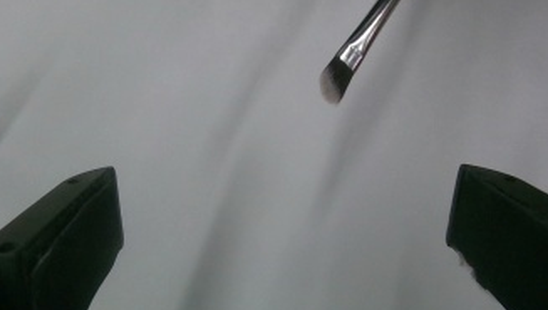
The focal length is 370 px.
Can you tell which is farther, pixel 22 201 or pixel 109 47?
pixel 109 47

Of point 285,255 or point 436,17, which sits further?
point 436,17

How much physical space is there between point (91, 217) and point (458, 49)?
0.226 meters

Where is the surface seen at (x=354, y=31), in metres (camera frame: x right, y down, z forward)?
(0.048, -0.075, 0.223)

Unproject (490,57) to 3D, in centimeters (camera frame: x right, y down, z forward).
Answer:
(12.9, -5.8, 22.6)

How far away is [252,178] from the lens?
0.183m

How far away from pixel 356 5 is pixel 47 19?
0.186 meters

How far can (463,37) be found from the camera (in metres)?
0.230

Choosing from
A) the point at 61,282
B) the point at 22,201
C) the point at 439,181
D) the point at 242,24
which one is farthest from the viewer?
the point at 242,24

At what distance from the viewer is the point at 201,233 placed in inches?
6.70

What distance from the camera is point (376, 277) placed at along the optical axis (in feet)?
0.565

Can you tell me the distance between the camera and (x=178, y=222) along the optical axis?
0.171 m

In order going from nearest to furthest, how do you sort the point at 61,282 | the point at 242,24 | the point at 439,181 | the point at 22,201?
the point at 61,282, the point at 22,201, the point at 439,181, the point at 242,24

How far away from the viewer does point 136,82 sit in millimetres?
195

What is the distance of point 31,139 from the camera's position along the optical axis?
0.177 metres

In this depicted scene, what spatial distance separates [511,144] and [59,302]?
8.78 inches

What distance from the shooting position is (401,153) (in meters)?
0.197

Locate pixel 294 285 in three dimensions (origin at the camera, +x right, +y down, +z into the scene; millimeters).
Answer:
(9, 60, 166)

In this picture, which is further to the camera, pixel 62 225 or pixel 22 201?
pixel 22 201

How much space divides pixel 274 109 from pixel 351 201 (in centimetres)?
6.3

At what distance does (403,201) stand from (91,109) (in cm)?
16.9

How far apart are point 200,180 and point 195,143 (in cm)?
2.0

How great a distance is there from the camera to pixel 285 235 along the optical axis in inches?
6.86
